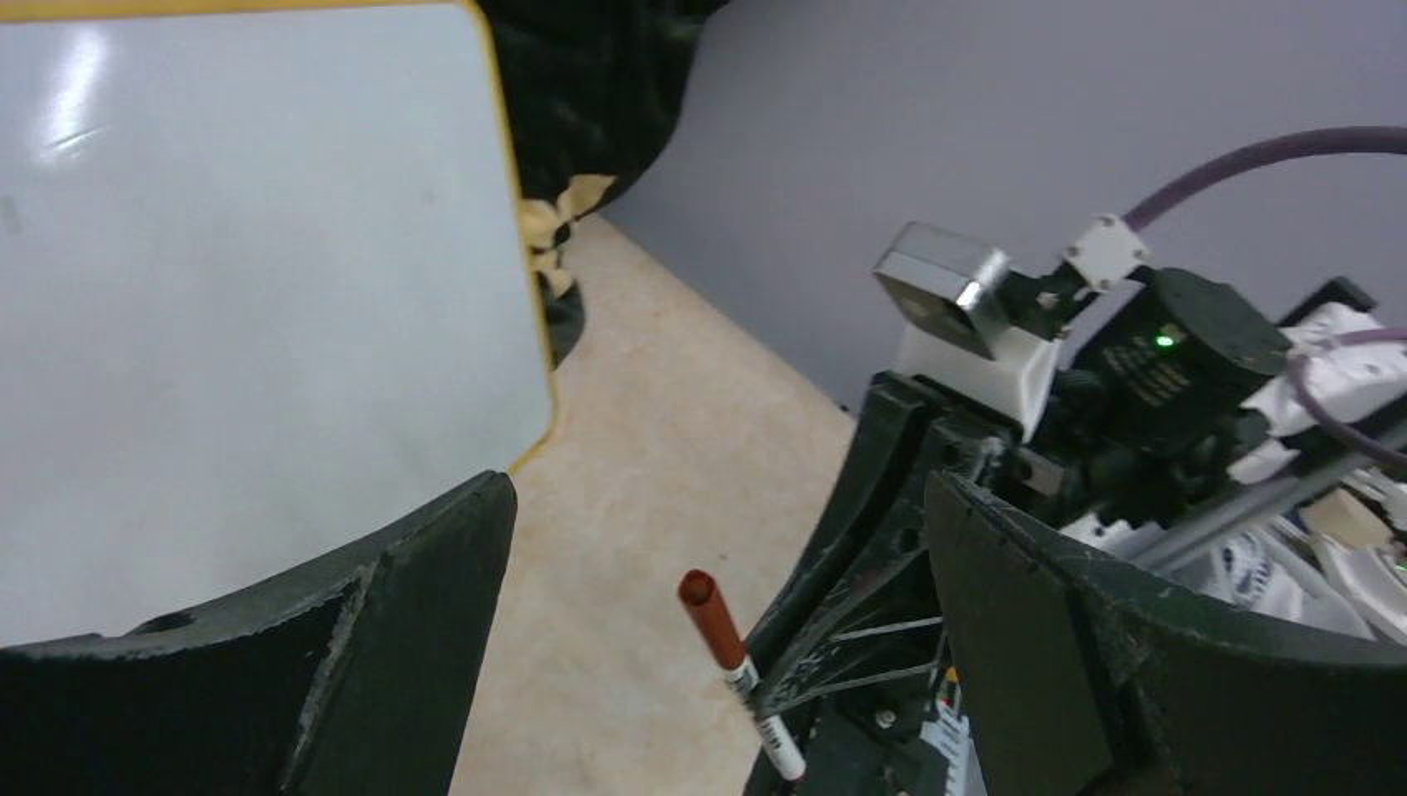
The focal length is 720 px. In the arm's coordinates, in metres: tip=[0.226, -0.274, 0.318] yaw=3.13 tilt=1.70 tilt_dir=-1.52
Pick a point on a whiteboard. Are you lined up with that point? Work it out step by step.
Whiteboard: pixel (276, 357)
Where the gripper would land if it went straight down: below the picture
Error right in the picture ≈ -0.132 m
Error up in the picture ≈ 0.142 m
Picture right, in the arm's axes = (cos(yaw), sin(yaw)) = (cos(3.13), sin(3.13)) = (-1.000, 0.012)
Picture up, in the arm's axes = (-sin(yaw), cos(yaw)) = (-0.012, -1.000)
Move = error right * picture right + error up * picture up = -0.132 * (-1.000, 0.012) + 0.142 * (-0.012, -1.000) = (0.130, -0.144) m
New position = tip + move = (0.226, -0.274) + (0.130, -0.144) = (0.356, -0.418) m
Distance to move = sqrt(0.130^2 + (-0.144)^2) = 0.194 m
Lined up (within 0.02 m)? 0.194 >= 0.02, so no
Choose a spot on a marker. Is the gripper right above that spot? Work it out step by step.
Marker: pixel (701, 596)
Where the gripper would land if it went straight down: below the picture
Error right in the picture ≈ 0.029 m
Error up in the picture ≈ 0.020 m
Picture right, in the arm's axes = (cos(yaw), sin(yaw)) = (cos(3.13), sin(3.13)) = (-1.000, 0.012)
Picture up, in the arm's axes = (-sin(yaw), cos(yaw)) = (-0.012, -1.000)
Move = error right * picture right + error up * picture up = 0.029 * (-1.000, 0.012) + 0.020 * (-0.012, -1.000) = (-0.029, -0.020) m
New position = tip + move = (0.226, -0.274) + (-0.029, -0.020) = (0.197, -0.294) m
Distance to move = sqrt((-0.029)^2 + (-0.020)^2) = 0.035 m
Lined up (within 0.02 m)? 0.035 >= 0.02, so no
